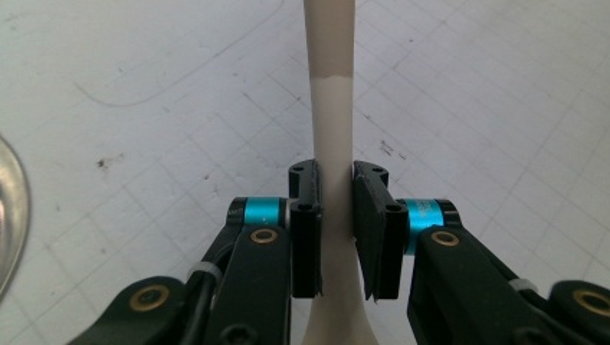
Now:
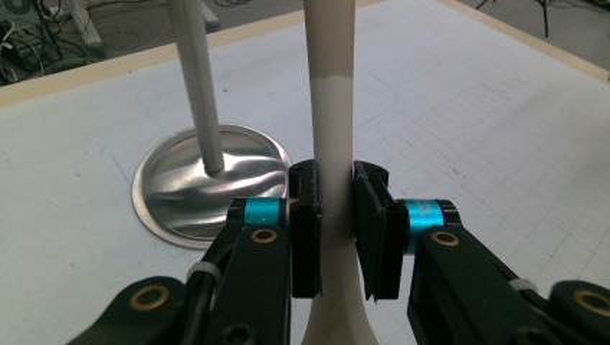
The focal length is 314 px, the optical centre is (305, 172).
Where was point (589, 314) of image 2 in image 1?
on the gripper
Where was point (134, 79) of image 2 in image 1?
out of view
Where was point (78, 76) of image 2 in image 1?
out of view
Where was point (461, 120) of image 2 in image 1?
[406, 24]
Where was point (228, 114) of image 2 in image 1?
out of view
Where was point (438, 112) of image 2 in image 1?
[362, 14]
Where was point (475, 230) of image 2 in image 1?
hidden
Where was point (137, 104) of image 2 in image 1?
out of view
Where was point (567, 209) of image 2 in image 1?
[595, 194]
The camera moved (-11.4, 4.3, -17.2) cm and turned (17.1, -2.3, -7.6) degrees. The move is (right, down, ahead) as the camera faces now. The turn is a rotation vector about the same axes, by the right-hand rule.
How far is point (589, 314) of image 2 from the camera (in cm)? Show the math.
Same point in image 1: it moves with the camera, so can't triangulate
Estimated depth ≈ 5.2 cm
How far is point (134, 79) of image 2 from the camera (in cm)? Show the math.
Same point in image 1: out of view, so can't triangulate
Estimated depth ≈ 37.8 cm
